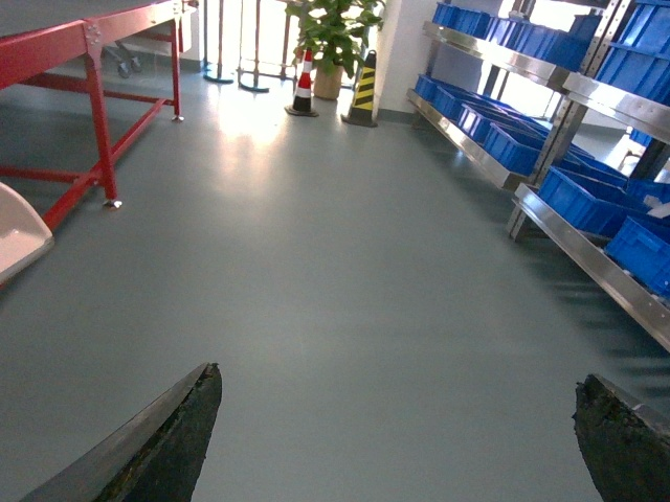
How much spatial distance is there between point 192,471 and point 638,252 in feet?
6.438

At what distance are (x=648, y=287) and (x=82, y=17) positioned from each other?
2.376 meters

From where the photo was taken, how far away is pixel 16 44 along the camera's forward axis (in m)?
1.101

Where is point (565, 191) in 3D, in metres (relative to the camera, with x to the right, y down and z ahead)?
(1.044, -0.327, 1.960)

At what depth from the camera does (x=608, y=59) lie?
5.918ft

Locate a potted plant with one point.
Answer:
(333,31)

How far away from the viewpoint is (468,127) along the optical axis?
9.595 feet

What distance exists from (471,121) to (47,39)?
2.435 m

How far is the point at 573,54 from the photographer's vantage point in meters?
2.106

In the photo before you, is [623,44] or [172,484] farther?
[623,44]

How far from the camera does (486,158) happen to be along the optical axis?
2.605 m

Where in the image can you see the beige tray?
(19, 240)

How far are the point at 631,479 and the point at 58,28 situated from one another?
1.745 metres

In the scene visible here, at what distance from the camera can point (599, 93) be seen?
5.875 ft

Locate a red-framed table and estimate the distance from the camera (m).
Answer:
(94,63), 1.579 m

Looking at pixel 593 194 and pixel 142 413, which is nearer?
pixel 142 413

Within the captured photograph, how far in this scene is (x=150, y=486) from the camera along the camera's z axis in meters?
0.070

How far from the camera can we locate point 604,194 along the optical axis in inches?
82.76

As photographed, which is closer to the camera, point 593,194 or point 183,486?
point 183,486

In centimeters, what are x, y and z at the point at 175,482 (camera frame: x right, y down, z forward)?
(-3.2, 4.2, 7.8)
